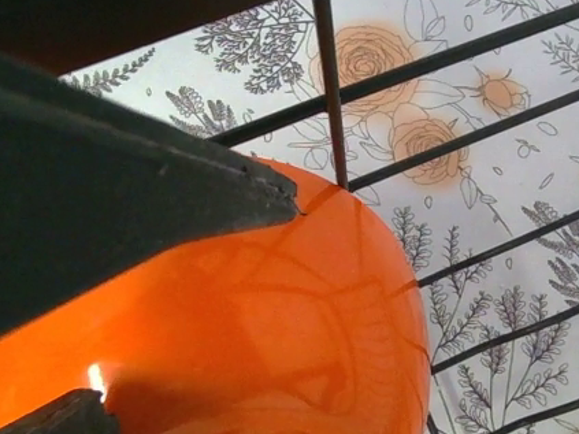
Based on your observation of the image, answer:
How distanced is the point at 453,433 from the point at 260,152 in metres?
0.123

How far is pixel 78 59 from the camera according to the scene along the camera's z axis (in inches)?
2.94

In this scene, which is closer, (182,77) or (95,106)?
(95,106)

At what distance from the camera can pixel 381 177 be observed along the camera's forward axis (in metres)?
0.219

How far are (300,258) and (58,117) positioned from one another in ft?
0.262

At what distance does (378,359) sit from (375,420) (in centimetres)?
1.2

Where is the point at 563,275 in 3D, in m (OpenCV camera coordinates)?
(0.101, 0.022, 0.205)

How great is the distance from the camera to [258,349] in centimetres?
10.6

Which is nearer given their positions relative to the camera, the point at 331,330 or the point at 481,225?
the point at 331,330

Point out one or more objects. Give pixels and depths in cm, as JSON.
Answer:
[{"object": "orange bowl", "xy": [215, 358], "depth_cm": 10.4}]

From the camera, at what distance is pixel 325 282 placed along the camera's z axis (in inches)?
4.50

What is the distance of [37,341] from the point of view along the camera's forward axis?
4.28 inches

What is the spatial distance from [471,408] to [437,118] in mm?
109

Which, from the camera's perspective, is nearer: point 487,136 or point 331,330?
point 331,330

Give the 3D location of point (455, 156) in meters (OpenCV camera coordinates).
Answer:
(0.064, -0.023, 0.219)

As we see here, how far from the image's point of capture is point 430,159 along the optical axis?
220mm

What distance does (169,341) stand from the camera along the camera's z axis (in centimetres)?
10.4

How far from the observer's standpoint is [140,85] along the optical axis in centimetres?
23.6
